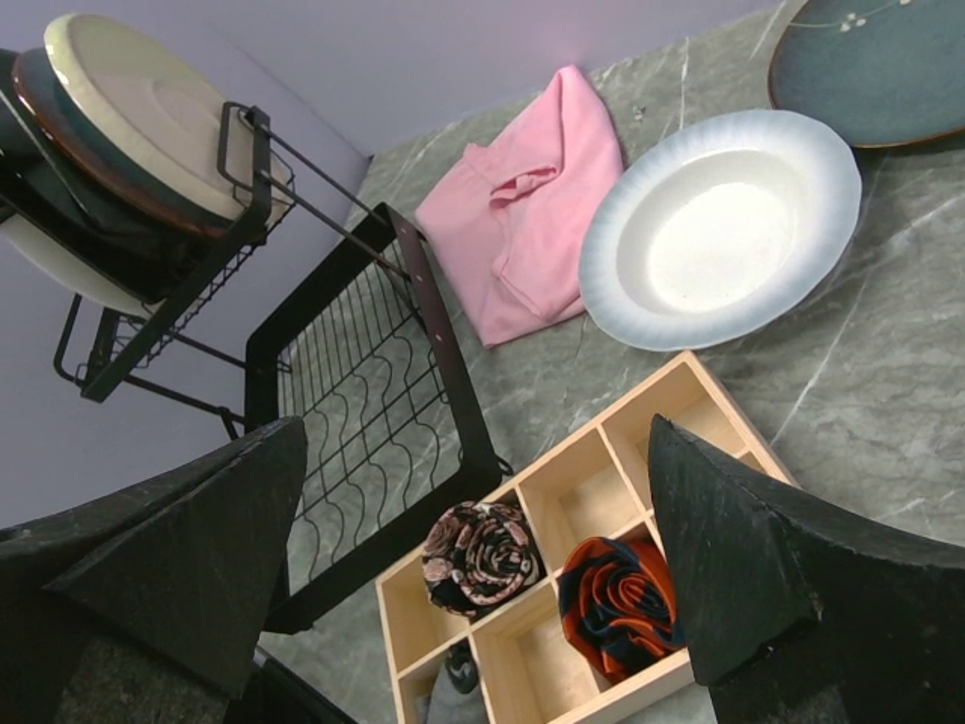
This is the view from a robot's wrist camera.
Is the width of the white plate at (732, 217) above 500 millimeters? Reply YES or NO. NO.
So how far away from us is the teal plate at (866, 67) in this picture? The camera sees the teal plate at (866, 67) at a depth of 441 millimeters.
